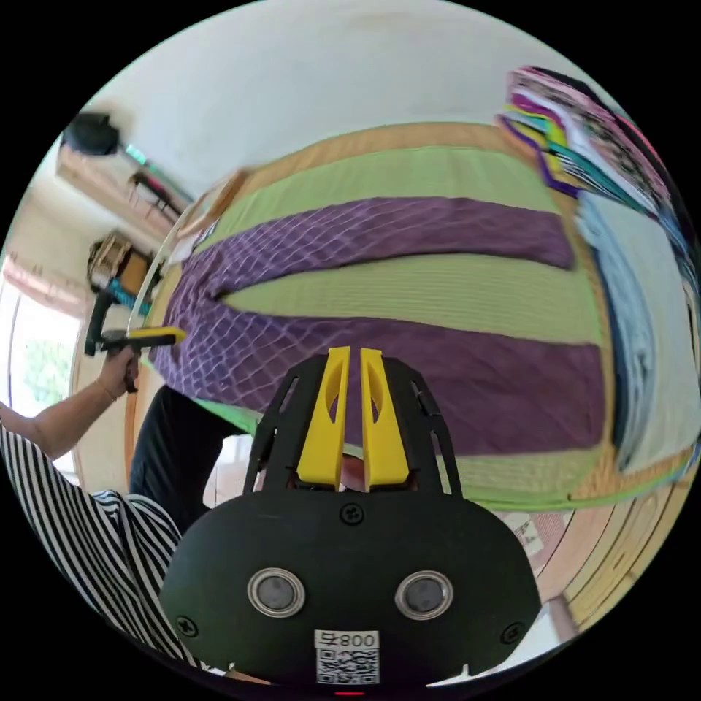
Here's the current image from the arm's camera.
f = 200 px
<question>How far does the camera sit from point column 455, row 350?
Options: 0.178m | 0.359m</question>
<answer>0.178m</answer>
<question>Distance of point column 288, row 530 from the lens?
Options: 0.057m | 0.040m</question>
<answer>0.040m</answer>
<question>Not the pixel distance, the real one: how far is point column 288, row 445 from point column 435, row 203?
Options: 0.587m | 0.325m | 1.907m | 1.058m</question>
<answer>0.325m</answer>
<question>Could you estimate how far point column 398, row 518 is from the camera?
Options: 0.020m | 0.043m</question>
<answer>0.043m</answer>
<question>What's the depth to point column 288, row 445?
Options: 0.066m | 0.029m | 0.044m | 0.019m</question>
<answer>0.066m</answer>
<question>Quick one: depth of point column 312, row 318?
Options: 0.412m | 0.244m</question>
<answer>0.244m</answer>
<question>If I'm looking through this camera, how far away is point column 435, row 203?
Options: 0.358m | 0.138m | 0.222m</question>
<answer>0.222m</answer>
